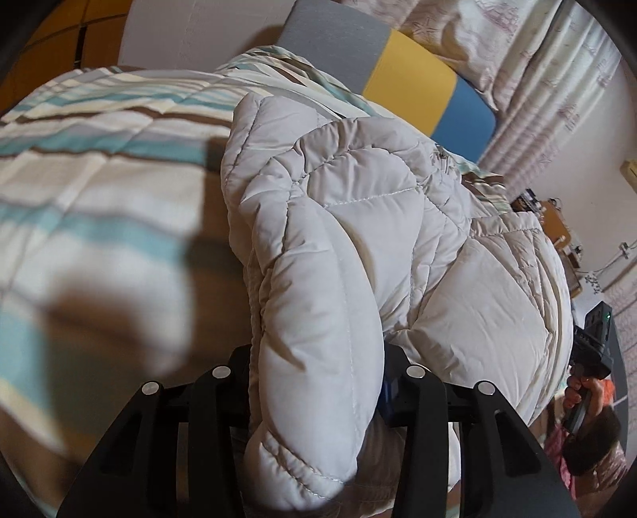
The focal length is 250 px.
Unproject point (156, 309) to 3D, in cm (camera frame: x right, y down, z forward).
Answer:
(-8.7, 2.3, 10.9)

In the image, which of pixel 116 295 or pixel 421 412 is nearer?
pixel 421 412

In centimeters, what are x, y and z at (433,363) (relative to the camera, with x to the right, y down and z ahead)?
(6.7, 5.7, 12.7)

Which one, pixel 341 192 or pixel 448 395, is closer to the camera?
pixel 448 395

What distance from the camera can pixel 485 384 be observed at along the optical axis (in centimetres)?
6.3

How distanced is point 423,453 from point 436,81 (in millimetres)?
1192

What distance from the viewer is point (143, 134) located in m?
0.175

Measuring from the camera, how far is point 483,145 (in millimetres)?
989

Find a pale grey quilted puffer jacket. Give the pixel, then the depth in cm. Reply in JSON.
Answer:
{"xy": [358, 223], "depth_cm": 13.3}

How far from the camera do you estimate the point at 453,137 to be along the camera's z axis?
0.940m

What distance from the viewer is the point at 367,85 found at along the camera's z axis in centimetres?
74.8

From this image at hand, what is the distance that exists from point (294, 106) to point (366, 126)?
76 mm

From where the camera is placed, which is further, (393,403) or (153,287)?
(153,287)

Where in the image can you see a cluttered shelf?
(557, 223)

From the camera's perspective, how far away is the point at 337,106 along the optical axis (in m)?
0.463

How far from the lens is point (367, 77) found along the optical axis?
0.725 metres

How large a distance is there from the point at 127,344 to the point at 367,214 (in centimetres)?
15.0

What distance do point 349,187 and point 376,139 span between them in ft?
0.151

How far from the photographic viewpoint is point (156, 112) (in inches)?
7.79
